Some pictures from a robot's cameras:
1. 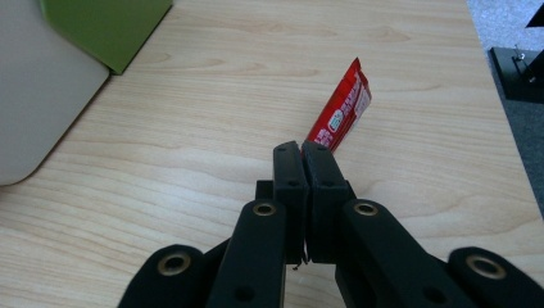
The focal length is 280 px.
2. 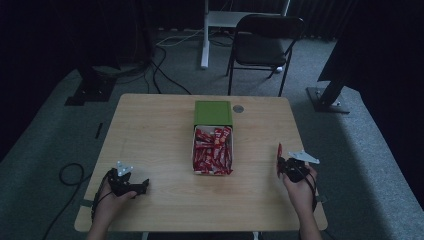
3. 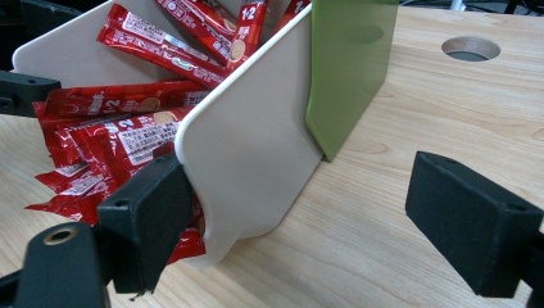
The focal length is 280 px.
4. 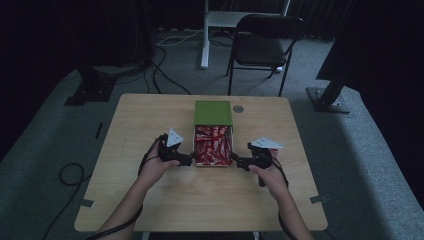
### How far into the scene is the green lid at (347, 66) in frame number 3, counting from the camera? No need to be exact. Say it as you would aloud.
eighteen centimetres

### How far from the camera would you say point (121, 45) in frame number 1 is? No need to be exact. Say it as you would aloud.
twenty-three centimetres

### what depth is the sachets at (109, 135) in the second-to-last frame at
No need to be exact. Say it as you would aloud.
fourteen centimetres

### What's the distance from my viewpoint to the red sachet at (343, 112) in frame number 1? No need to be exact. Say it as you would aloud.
fifteen centimetres

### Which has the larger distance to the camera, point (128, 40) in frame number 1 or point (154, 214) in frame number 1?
point (128, 40) in frame number 1

